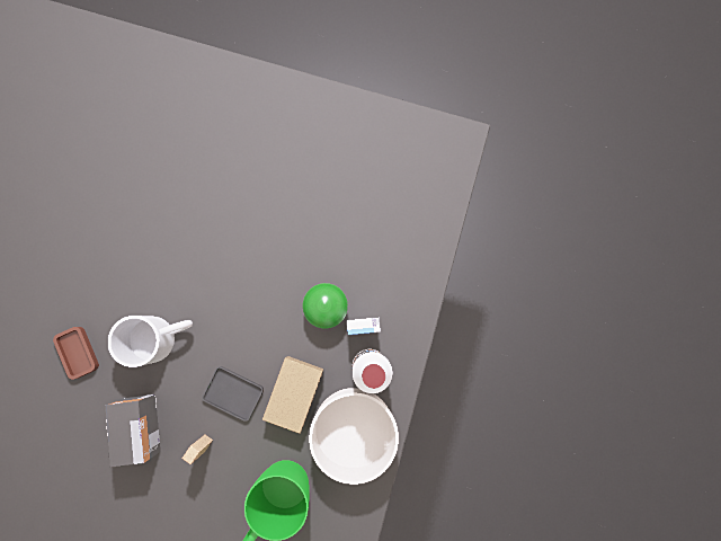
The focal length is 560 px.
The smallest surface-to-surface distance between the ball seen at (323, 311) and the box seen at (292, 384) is 6 centimetres.
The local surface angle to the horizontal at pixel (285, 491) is 0 degrees.
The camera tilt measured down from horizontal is 85 degrees.
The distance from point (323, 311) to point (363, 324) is 6 centimetres.
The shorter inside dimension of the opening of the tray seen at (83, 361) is 3 centimetres.
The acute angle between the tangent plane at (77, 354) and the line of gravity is 90 degrees.
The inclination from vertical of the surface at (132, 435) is 90 degrees.
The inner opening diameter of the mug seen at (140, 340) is 6 centimetres.
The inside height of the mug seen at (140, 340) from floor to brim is 7 centimetres.
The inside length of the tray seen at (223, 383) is 7 centimetres.
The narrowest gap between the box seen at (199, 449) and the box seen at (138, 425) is 5 centimetres.
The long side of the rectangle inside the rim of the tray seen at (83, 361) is 6 centimetres.
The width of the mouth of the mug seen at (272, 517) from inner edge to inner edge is 8 centimetres.
